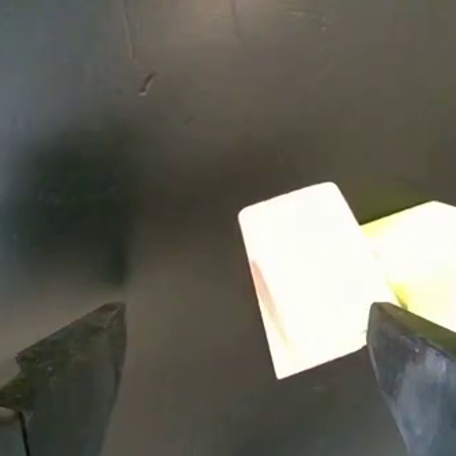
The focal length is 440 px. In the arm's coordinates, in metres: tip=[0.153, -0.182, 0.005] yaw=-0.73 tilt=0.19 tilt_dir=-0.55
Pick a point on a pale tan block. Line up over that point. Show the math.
Pale tan block: pixel (311, 277)
Going straight down, the gripper lands at: (238, 298)
Error right in the image ≈ 0.012 m
Error up in the image ≈ 0.013 m
Image right, in the arm's axes = (cos(yaw), sin(yaw)) = (cos(-0.73), sin(-0.73)) = (0.745, -0.667)
Image up, in the arm's axes = (-sin(yaw), cos(yaw)) = (0.667, 0.745)
Move = error right * image right + error up * image up = 0.012 * (0.745, -0.667) + 0.013 * (0.667, 0.745) = (0.018, 0.002) m
New position = tip + move = (0.153, -0.182) + (0.018, 0.002) = (0.171, -0.180) m
Length of the move = sqrt(0.018^2 + 0.002^2) = 0.018 m
Lined up already (within 0.02 m)? 0.018 < 0.02, so yes
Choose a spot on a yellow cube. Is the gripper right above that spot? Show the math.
Yellow cube: pixel (449, 264)
Going straight down, the gripper lands at: (238, 298)
Error right in the image ≈ 0.045 m
Error up in the image ≈ 0.015 m
Image right, in the arm's axes = (cos(yaw), sin(yaw)) = (cos(-0.73), sin(-0.73)) = (0.745, -0.667)
Image up, in the arm's axes = (-sin(yaw), cos(yaw)) = (0.667, 0.745)
Move = error right * image right + error up * image up = 0.045 * (0.745, -0.667) + 0.015 * (0.667, 0.745) = (0.044, -0.019) m
New position = tip + move = (0.153, -0.182) + (0.044, -0.019) = (0.197, -0.201) m
Length of the move = sqrt(0.044^2 + (-0.019)^2) = 0.048 m
Lined up (within 0.02 m)? 0.048 >= 0.02, so no
